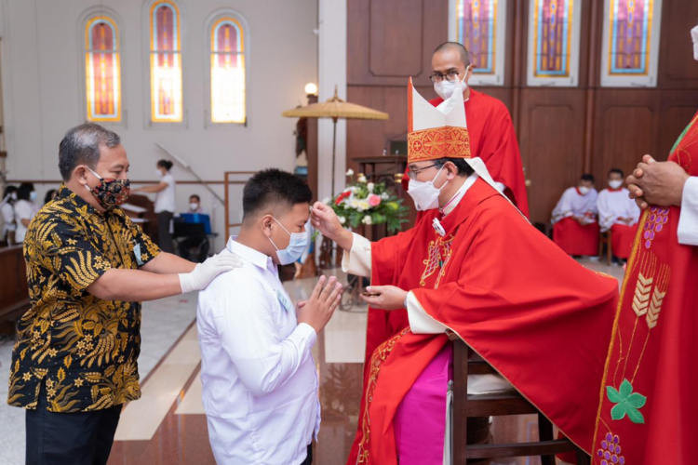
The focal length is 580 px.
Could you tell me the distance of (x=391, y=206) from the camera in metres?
4.99

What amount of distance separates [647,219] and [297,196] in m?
1.05

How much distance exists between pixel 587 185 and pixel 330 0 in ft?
14.2

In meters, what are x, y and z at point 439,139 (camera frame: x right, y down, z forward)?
(0.33, -0.34, 2.10)

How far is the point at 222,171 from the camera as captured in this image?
11.0m

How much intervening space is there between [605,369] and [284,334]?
0.99m

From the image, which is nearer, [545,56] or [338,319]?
[338,319]

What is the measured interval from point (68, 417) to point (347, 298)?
4.47m

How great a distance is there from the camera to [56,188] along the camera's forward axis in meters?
11.1

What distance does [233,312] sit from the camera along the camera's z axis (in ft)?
5.15

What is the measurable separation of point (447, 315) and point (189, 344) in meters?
3.48

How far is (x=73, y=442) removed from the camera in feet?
5.88

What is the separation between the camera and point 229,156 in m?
11.0

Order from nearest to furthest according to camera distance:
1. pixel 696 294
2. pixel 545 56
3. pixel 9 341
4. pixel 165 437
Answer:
pixel 696 294
pixel 165 437
pixel 9 341
pixel 545 56

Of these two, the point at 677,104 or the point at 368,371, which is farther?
the point at 677,104

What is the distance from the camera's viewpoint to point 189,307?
258 inches

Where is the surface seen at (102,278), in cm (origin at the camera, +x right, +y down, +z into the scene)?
(-72, 14, 171)

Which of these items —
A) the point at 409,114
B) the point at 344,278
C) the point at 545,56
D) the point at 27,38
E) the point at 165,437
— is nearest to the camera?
the point at 409,114

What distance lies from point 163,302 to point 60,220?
5.31 m

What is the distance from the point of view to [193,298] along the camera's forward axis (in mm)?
7164

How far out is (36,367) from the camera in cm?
174

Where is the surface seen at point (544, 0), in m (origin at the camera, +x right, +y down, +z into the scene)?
(2.79, -3.30, 8.28)

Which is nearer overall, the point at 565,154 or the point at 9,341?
the point at 9,341
